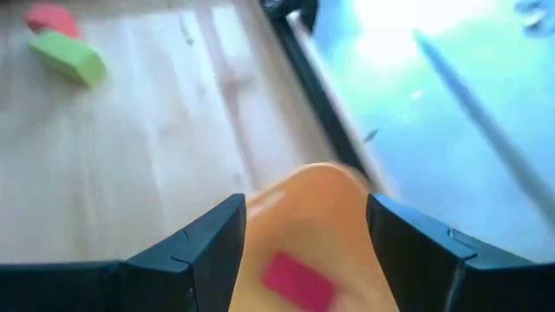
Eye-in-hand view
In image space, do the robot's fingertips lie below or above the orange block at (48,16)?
below
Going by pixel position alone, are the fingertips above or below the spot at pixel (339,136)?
below
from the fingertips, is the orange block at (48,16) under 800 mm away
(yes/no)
yes
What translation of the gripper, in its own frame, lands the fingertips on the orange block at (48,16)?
left: 268 mm, up: 91 mm, forward: 245 mm
